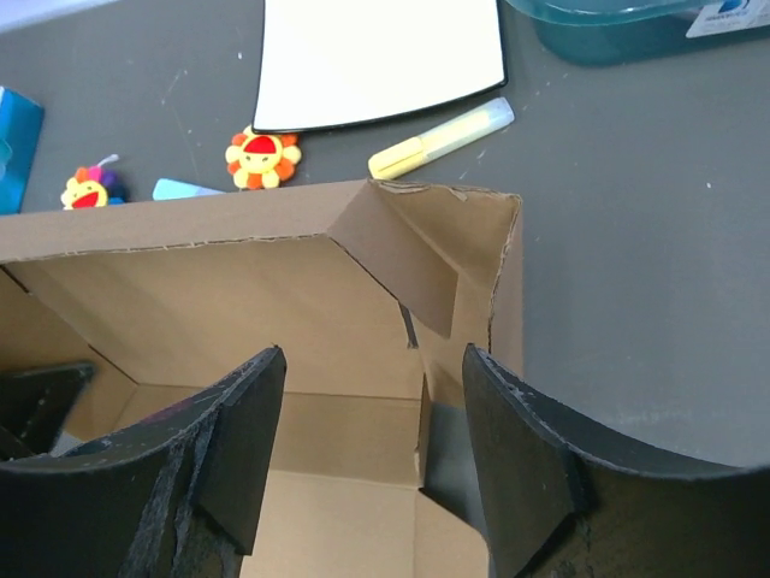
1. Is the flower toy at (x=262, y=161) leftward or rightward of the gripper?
Left.
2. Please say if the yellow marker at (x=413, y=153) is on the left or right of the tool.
Right, as far as I can tell.
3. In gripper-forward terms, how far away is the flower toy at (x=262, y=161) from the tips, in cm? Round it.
Estimated 26 centimeters.
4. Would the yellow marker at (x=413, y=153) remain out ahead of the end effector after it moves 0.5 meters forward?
no
